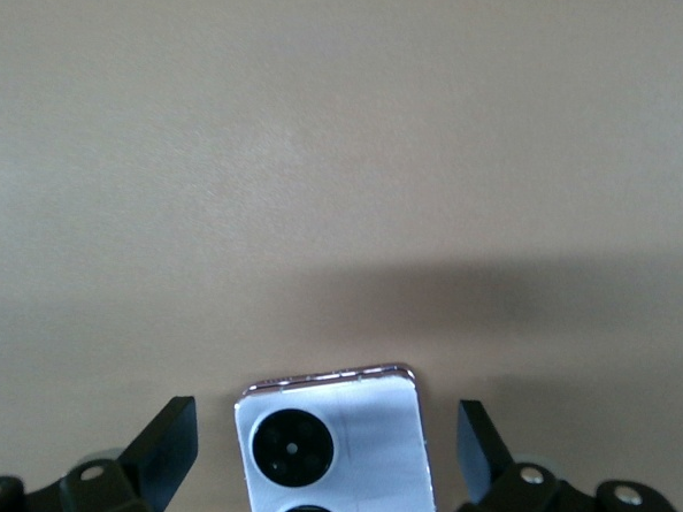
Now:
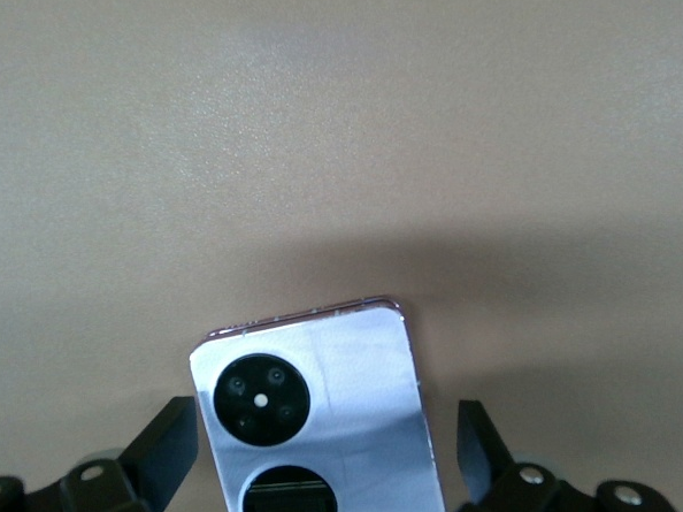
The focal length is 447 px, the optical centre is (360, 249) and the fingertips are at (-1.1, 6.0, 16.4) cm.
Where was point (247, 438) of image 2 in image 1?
[278, 480]
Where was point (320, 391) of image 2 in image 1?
[342, 445]
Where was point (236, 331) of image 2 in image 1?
[274, 387]
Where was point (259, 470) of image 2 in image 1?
[286, 506]
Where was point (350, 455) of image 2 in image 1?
[363, 500]
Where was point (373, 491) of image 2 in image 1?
out of view
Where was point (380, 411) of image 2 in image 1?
[391, 464]
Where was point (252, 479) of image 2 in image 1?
out of view
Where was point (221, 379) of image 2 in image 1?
[260, 428]
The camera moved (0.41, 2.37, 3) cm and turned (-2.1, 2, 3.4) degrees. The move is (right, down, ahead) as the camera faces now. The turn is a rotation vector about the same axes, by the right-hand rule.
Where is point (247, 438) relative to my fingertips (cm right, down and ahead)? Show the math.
Match in image 1: (278, 480)
Lens distortion: small
Corrected for the turn = (278, 480) rotated by (2.1, -2, -3.4) degrees = (277, 466)
Parallax in x = 277 − 247 = 30 px
Pixels from centre = 277 − 360 = -83 px
Depth = (focal length × move right − pixels from centre × move ahead) ÷ parallax = (447 × 0.41 − (-83) × 3) ÷ 30 = (183.27 − (-249)) ÷ 30 = 432.27 ÷ 30 = 14.4 cm
Right of the camera = (x − centre x) × depth ÷ focal length = (247 − 360) × 14.4 ÷ 447 = -3.6 cm
Down from the camera = (y − centre y) × depth ÷ focal length = (438 − 249) × 14.4 ÷ 447 = 6.1 cm
From the fingertips = (right, down, depth) − fingertips = (-3.6, 6.1, 14.4) − (-1.1, 6.0, 16.4) = (-2.5, 0.1, -2.0) cm
Between the fingers? maybe
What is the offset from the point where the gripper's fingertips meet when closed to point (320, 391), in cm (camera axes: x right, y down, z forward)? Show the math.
Match in image 1: (342, 445)
Lens distortion: small
Corrected for the turn = (342, 445) rotated by (2.1, -2, -3.4) degrees = (338, 427)
Parallax in y = 427 − 391 = 36 px
Pixels from centre = 427 − 249 = 178 px
Depth = (focal length × move down − pixels from centre × move ahead) ÷ parallax = (447 × 2.37 − 178 × 3) ÷ 36 = (1059.39 − 534) ÷ 36 = 525.39 ÷ 36 = 14.6 cm
Right of the camera = (x − centre x) × depth ÷ focal length = (320 − 360) × 14.6 ÷ 447 = -1.3 cm
Down from the camera = (y − centre y) × depth ÷ focal length = (391 − 249) × 14.6 ÷ 447 = 4.6 cm
From the fingertips = (right, down, depth) − fingertips = (-1.3, 4.6, 14.6) − (-1.1, 6.0, 16.4) = (-0.2, -1.4, -1.8) cm
Between the fingers? maybe
